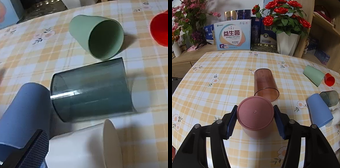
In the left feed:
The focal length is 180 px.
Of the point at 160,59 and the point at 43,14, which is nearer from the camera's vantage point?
the point at 160,59

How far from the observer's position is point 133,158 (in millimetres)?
185

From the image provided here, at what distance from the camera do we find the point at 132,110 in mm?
200

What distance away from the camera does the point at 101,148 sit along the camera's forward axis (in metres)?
0.141

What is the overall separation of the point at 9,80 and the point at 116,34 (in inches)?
9.24

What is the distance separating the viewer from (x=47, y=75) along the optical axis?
328 millimetres

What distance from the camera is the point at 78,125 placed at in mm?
235

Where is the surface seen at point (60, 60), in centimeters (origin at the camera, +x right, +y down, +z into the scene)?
(-4.6, -4.5, 34.8)

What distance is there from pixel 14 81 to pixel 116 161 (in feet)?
0.872

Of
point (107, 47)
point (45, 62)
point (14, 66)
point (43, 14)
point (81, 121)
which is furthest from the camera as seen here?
point (43, 14)

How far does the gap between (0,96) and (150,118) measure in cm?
28.0

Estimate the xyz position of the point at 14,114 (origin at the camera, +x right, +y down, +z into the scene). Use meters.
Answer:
(-0.082, 0.035, 0.196)

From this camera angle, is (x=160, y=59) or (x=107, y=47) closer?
(x=160, y=59)

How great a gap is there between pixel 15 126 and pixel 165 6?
1.426 ft

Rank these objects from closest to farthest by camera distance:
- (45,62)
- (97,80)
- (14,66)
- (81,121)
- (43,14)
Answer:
(97,80), (81,121), (45,62), (14,66), (43,14)

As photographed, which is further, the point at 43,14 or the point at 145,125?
the point at 43,14

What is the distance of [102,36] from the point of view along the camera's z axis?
12.86 inches

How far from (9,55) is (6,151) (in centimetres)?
29.3

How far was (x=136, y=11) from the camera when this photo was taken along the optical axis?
409 millimetres

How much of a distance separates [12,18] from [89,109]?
61.3cm

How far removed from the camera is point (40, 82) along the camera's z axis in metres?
0.321

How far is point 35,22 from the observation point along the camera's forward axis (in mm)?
527

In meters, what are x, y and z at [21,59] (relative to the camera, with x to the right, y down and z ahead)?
(-0.146, -0.057, 0.399)
